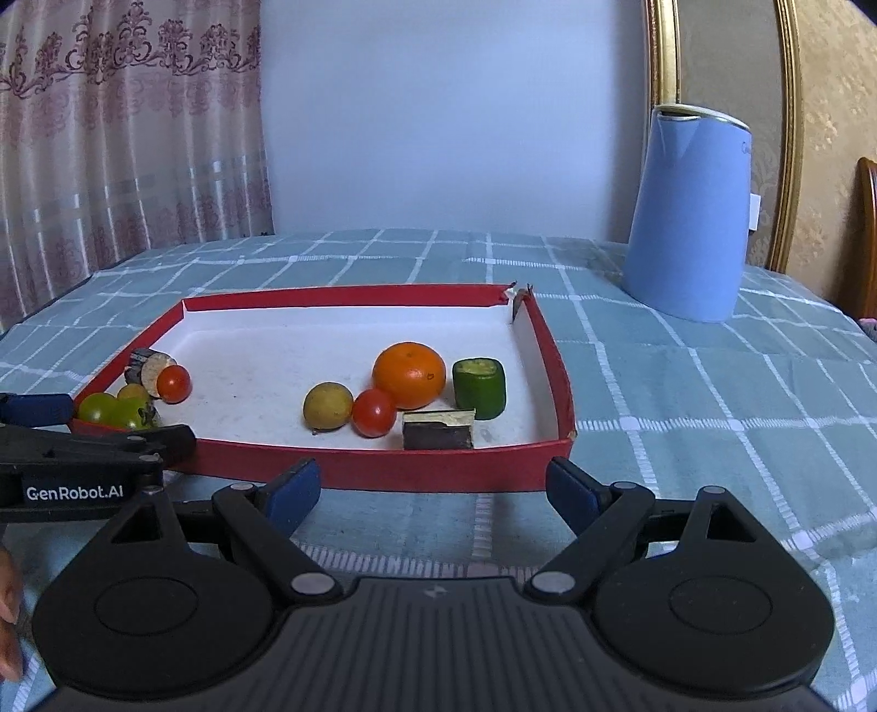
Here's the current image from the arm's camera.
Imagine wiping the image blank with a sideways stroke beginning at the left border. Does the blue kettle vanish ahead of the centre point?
no
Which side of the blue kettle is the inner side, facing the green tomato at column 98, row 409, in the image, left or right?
left
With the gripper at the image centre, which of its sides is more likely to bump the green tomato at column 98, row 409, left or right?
left
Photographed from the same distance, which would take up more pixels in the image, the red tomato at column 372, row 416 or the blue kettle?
the blue kettle
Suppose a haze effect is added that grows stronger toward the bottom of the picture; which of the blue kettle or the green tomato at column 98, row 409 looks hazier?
the green tomato
